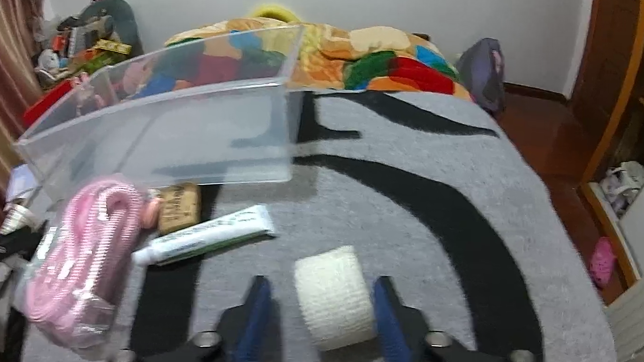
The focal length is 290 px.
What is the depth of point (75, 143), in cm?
15.4
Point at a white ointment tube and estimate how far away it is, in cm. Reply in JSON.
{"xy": [250, 222], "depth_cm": 15.4}
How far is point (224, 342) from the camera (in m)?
0.07
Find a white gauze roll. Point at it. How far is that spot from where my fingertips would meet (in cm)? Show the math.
Where the fingertips would meet: pixel (320, 293), depth ≈ 12.9 cm
White gauze roll: pixel (329, 282), depth ≈ 10.2 cm
Forward = object depth - fingertip depth = 10.2 - 12.9 = -2.7 cm
Right of the fingertips ≈ 0.3 cm
Down from the fingertips ≈ -1.2 cm
Distance = √(forward² + right² + down²) = √((-2.7)² + 0.3² + (-1.2)²) = 3.0 cm
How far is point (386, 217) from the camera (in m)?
0.16
